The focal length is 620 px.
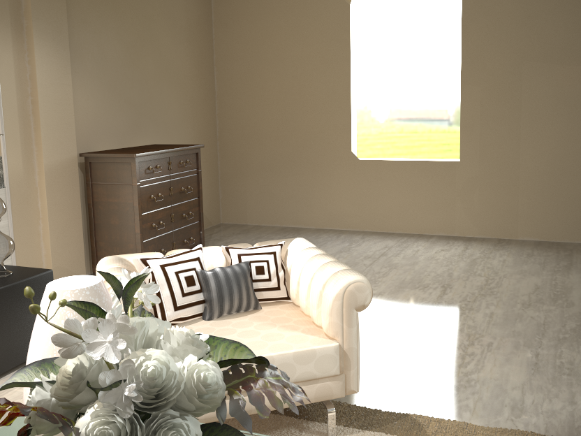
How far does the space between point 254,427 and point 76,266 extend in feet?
7.28

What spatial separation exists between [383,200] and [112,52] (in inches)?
95.4

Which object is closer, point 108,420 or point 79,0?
point 108,420

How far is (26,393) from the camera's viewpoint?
142 cm

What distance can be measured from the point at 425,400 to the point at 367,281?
616mm

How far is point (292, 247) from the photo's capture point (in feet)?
7.96

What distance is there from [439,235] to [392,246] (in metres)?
0.56

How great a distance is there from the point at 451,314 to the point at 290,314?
129 centimetres

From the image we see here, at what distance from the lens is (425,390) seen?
2.38 m

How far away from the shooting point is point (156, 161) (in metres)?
4.02

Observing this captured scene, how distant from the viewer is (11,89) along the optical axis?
3.45m

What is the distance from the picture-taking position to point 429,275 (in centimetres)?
389

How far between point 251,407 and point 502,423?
874 millimetres

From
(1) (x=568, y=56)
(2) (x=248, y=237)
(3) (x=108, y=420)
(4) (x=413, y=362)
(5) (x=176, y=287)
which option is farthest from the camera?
(2) (x=248, y=237)

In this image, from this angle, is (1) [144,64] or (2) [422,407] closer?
(2) [422,407]

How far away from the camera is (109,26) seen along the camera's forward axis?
13.7 ft

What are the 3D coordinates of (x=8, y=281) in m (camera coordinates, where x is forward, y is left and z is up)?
(2.66, 1.19, -0.27)

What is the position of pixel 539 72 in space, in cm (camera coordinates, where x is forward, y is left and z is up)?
(452, -185, 108)

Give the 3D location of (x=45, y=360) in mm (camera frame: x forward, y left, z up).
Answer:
(1141, 443, -257)

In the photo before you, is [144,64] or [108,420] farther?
[144,64]

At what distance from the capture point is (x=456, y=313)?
10.5 ft

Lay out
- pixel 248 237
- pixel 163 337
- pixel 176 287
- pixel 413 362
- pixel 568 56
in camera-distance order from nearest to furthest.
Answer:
1. pixel 163 337
2. pixel 176 287
3. pixel 413 362
4. pixel 568 56
5. pixel 248 237

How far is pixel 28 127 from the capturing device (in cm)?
359
